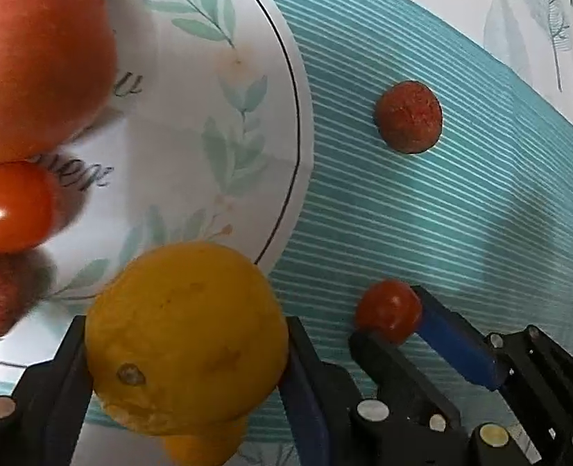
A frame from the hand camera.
Depth of the spot at pixel (326, 383) from the viewer? I need it in cm. 9.2 cm
The spot at pixel (51, 73) and the spot at pixel (263, 137): which is further from the camera? The spot at pixel (263, 137)
The spot at pixel (259, 234): less than 12 cm from camera? No
Does the gap between the lens and the spot at pixel (226, 302) exceed 19 cm? No
I'd like the distance from the camera to the spot at pixel (381, 64). I need it in cm. 19.7 cm
Distance of the spot at pixel (196, 251) from the lens? I need it in cm. 10.1 cm
